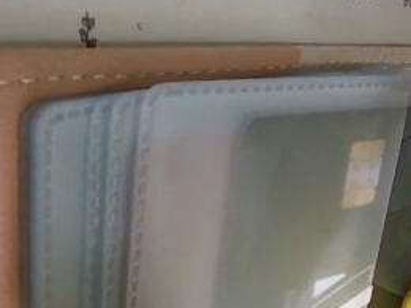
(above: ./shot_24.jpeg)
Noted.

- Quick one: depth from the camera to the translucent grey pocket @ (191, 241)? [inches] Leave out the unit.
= 3
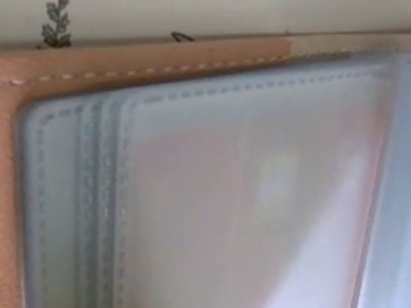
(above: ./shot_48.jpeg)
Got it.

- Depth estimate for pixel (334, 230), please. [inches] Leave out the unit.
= 4
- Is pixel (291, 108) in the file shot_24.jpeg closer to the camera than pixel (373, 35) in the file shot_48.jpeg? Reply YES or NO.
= YES.
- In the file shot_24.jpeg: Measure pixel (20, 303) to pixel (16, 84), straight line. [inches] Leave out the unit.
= 1
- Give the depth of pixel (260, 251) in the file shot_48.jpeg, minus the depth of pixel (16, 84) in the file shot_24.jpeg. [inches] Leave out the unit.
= 1
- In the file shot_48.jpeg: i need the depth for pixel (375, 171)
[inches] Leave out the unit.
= 4
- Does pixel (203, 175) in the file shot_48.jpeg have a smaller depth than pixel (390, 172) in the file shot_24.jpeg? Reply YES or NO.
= YES.
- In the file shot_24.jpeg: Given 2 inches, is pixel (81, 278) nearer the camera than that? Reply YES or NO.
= NO.
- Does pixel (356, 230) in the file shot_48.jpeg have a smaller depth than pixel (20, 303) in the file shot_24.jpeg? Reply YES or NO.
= NO.
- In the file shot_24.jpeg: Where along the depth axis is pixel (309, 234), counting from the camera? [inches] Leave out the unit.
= 4
